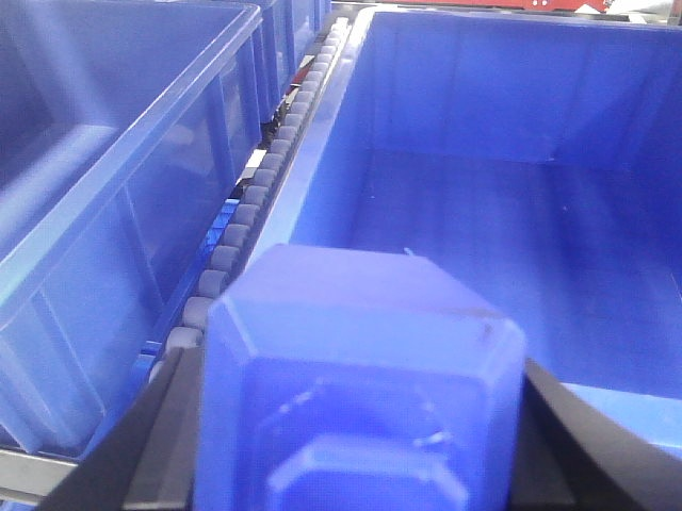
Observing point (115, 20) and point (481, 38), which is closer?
point (481, 38)

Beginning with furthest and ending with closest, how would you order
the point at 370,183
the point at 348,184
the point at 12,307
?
the point at 370,183 → the point at 348,184 → the point at 12,307

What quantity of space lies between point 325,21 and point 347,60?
587mm

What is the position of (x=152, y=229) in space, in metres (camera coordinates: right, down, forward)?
(-0.150, -0.006, 0.419)

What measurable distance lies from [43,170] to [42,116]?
0.390 feet

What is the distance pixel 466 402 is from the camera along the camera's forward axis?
0.06m

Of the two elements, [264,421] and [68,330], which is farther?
[68,330]

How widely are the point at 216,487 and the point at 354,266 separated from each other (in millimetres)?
44

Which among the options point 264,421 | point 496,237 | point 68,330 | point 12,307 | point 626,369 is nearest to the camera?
point 264,421

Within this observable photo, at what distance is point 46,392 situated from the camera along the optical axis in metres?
0.33

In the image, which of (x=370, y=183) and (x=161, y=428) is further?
(x=370, y=183)

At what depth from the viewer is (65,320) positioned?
0.33m

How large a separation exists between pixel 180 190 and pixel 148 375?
0.16 meters

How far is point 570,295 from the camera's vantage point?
1.592 feet

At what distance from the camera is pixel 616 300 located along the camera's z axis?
480mm

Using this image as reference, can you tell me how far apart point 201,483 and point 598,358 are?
0.43 metres

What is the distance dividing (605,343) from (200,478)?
446mm

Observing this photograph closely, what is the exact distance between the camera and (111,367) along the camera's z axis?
15.33 inches

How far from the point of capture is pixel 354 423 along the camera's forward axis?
0.215 feet

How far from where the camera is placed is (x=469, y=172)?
635 millimetres

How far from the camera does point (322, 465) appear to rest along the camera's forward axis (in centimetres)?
6.1

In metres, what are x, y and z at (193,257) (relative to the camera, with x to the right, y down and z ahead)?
(-0.144, 0.020, 0.511)

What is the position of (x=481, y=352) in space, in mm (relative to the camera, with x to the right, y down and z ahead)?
(18, 15, 67)
